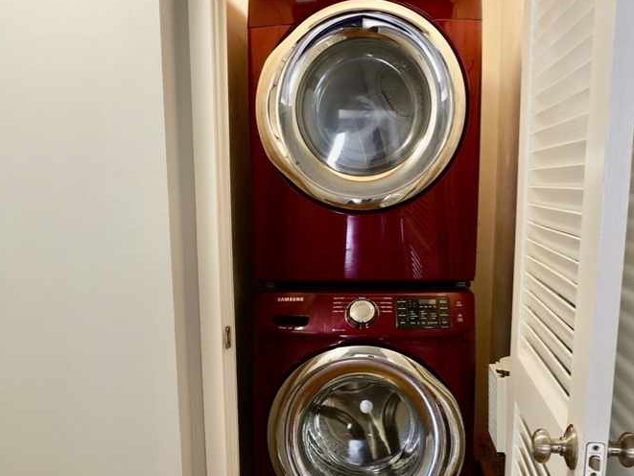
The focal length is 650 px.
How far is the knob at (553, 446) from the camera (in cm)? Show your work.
Opposite edges: (530, 447), (578, 447)
Real span ~ 7.2 cm
Apparent span = 578 - 530 = 48 px
Depth = focal length * real span / apparent span = 650 * 7.2 / 48 = 97.5 cm
